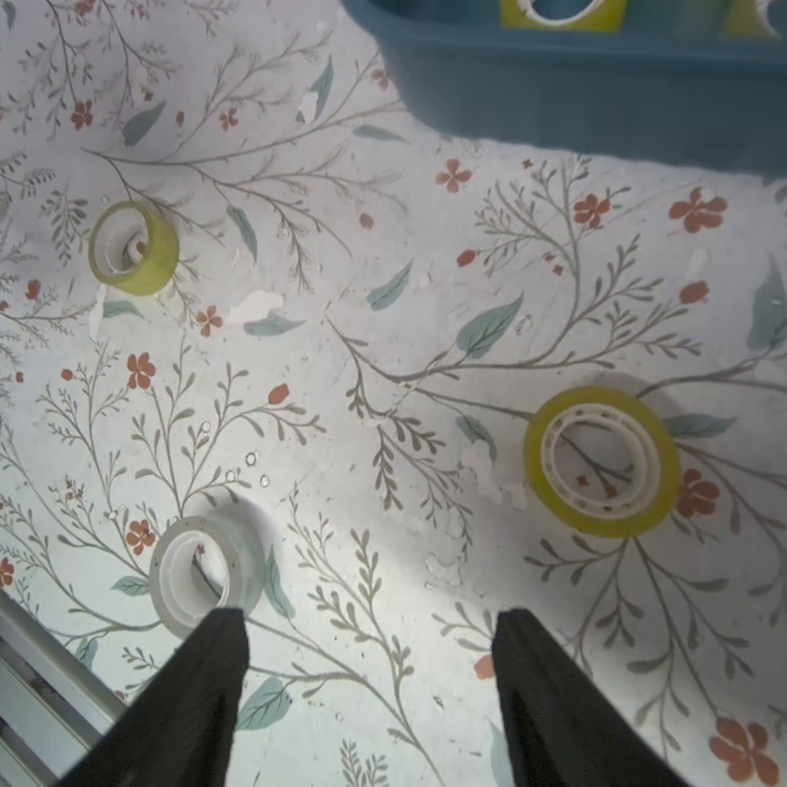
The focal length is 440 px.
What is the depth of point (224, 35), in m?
0.249
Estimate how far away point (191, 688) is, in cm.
7.1
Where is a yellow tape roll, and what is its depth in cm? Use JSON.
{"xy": [624, 515], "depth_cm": 14.6}
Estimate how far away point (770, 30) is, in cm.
14.7
